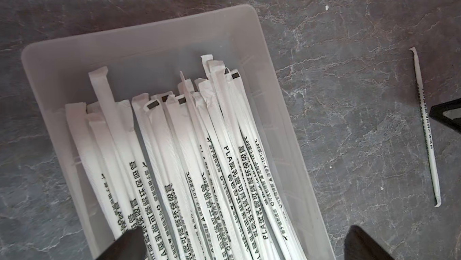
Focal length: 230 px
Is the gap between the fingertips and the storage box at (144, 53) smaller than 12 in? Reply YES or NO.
YES
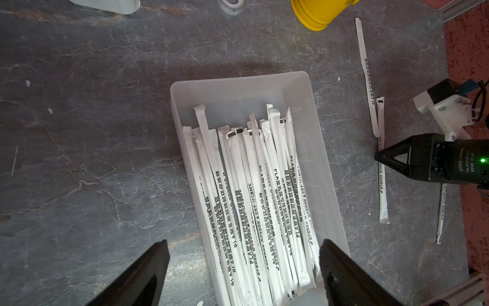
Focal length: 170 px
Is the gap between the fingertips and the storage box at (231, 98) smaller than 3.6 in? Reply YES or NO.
NO
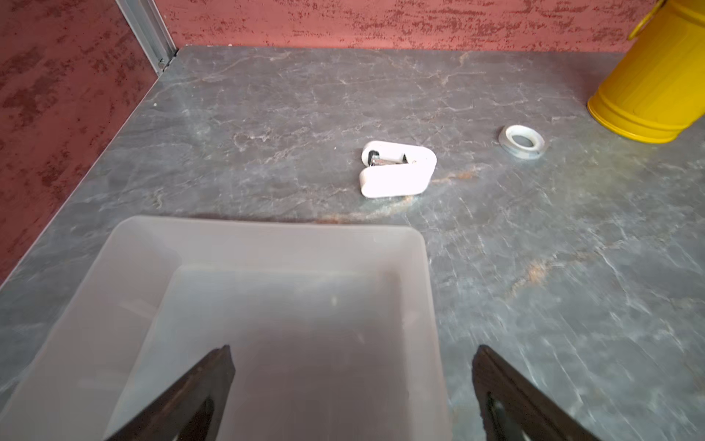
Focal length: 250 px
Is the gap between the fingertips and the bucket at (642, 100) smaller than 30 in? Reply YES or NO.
YES
